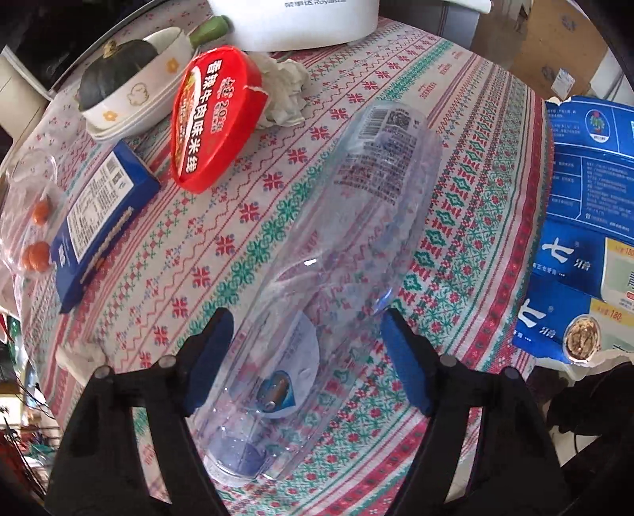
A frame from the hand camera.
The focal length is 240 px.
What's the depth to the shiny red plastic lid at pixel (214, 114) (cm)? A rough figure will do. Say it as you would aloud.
thirteen centimetres
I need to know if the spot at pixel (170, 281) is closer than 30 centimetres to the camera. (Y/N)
Y
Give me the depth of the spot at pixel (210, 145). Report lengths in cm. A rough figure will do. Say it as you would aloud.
fourteen centimetres
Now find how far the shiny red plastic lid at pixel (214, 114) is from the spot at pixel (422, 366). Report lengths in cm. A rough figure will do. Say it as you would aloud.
eighteen centimetres
